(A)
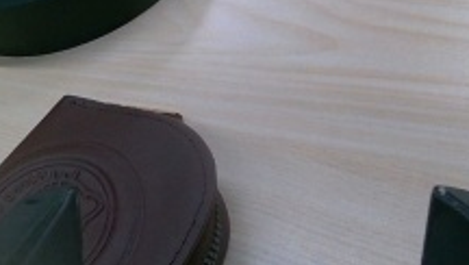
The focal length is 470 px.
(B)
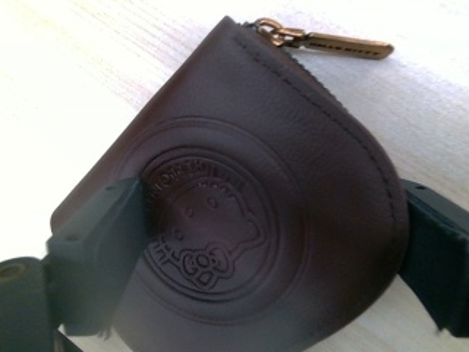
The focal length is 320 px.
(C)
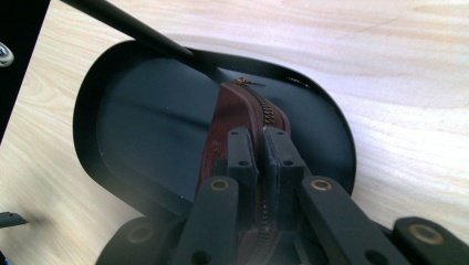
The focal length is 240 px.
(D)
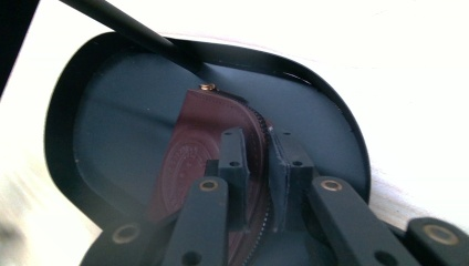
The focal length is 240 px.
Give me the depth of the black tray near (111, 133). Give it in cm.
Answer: 23.7
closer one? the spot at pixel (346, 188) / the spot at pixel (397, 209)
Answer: spot at pixel (346, 188)
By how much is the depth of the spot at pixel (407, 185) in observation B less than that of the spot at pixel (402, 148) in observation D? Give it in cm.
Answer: 3.5
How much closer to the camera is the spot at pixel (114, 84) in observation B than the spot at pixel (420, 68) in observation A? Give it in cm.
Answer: 6.3
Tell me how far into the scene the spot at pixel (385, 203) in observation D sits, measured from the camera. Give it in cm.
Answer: 12.6
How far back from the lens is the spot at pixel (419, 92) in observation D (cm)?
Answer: 12.7
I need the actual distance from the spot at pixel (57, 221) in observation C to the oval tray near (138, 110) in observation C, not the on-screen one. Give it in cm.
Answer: 18.9
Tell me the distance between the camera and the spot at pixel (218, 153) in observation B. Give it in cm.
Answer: 8.8
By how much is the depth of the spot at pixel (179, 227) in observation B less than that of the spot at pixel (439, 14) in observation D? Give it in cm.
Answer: 3.2
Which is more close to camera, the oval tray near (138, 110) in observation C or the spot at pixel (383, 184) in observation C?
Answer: spot at pixel (383, 184) in observation C
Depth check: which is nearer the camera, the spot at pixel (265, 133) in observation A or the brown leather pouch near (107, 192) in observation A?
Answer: brown leather pouch near (107, 192) in observation A
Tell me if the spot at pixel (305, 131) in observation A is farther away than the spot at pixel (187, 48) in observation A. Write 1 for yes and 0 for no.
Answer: 0
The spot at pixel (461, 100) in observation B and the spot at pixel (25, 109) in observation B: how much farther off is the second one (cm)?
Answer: 4.7
